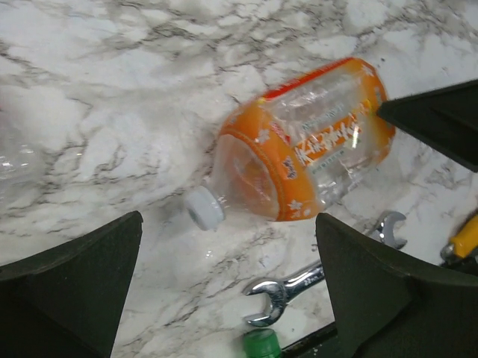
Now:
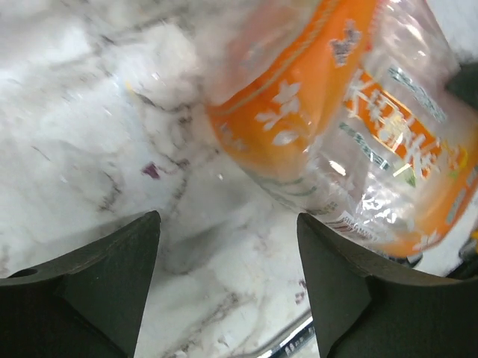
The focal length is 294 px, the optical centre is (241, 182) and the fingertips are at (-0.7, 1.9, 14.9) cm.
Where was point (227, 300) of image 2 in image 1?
[267, 232]
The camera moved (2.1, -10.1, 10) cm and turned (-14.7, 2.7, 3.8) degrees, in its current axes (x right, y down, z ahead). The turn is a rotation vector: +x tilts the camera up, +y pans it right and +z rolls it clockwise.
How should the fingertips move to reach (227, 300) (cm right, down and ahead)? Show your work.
In image 1: (267, 232)
Lens distortion: small
With the camera's turn undone = (267, 232) rotated by (14.7, -2.7, -3.8) degrees = (254, 155)
Disparity in y = 155 − 300 = -145 px
Pixels from centre = 155 − 182 = -27 px
Depth = (focal length × move down − pixels from centre × move ahead) ÷ disparity = (294 × (-10.1) − (-27) × 10) ÷ (-145) = (-2969.4 − (-270)) ÷ (-145) = -2699.4 ÷ (-145) = 18.6 cm
Right of the camera = (x − centre x) × depth ÷ focal length = (227 − 241) × 18.6 ÷ 294 = -0.9 cm
Down from the camera = (y − centre y) × depth ÷ focal length = (300 − 182) × 18.6 ÷ 294 = 7.5 cm
From the fingertips = (right, down, depth) − fingertips = (-0.9, 7.5, 18.6) − (-0.7, 1.9, 14.9) = (-0.2, 5.6, 3.7) cm
If I closed now, would that point be between the fingertips? no
